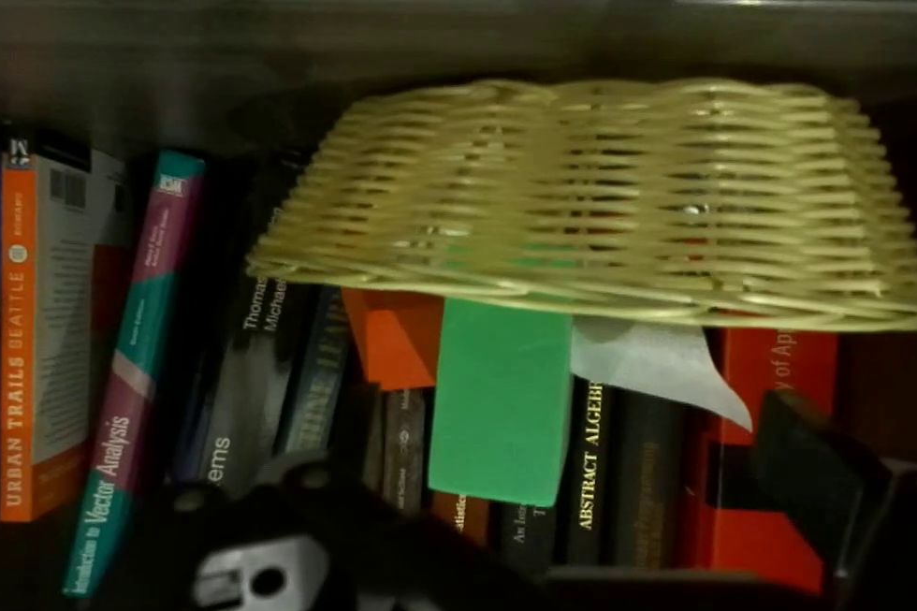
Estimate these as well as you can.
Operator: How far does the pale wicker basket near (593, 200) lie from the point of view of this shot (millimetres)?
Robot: 179 millimetres
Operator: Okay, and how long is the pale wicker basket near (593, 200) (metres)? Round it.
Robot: 0.18 metres
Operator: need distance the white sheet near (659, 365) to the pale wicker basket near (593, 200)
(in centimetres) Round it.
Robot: 7 centimetres
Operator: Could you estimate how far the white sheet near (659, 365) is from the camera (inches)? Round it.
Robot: 9 inches
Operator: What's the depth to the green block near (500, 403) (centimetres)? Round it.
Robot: 20 centimetres
